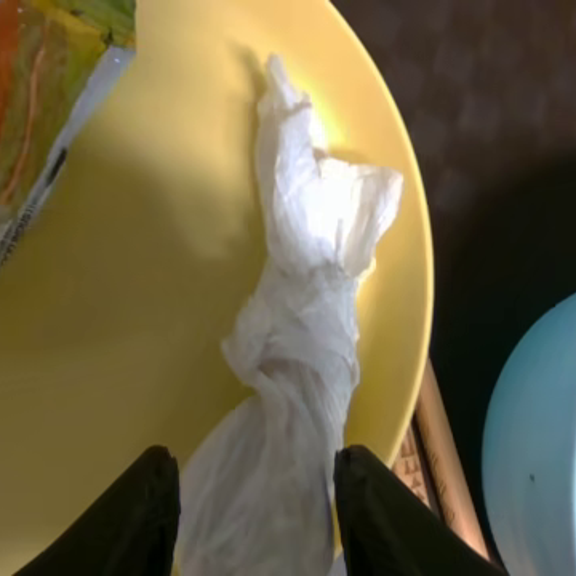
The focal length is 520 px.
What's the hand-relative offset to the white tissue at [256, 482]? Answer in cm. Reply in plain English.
Measured from the fingertips in the gripper frame, the white tissue at [256, 482] lies 0.2 cm right, 0.1 cm down and 0.1 cm back.
